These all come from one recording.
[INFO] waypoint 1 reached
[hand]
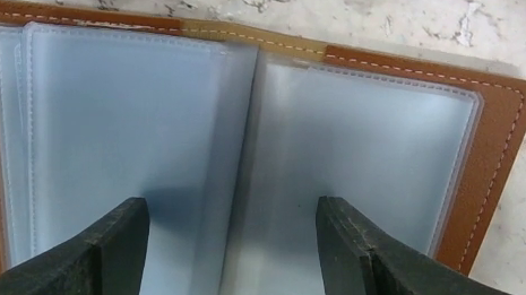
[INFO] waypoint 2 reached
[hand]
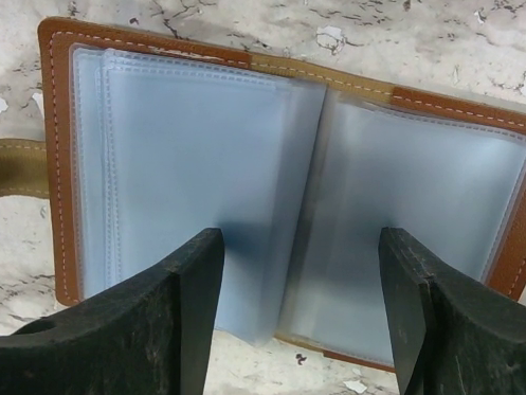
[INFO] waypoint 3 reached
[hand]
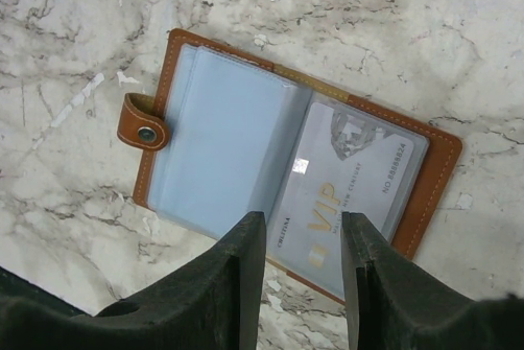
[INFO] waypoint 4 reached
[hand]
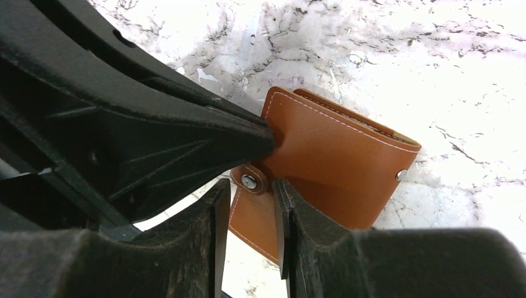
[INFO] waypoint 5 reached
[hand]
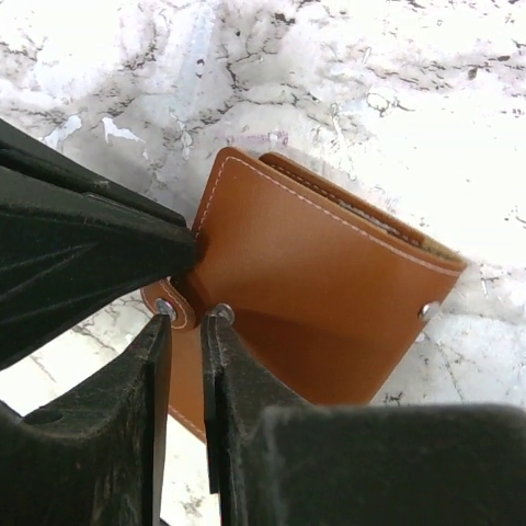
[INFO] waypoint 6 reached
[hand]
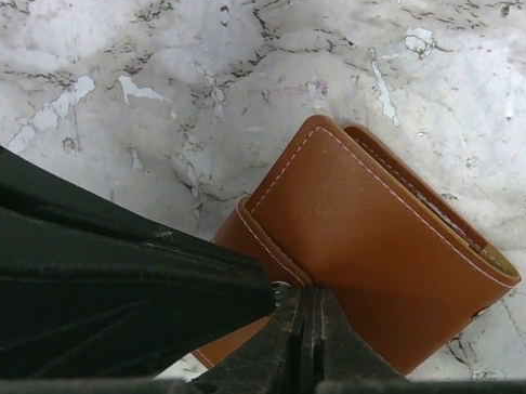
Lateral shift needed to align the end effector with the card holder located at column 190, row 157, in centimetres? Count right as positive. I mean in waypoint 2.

-3

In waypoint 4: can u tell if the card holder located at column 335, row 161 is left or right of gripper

right

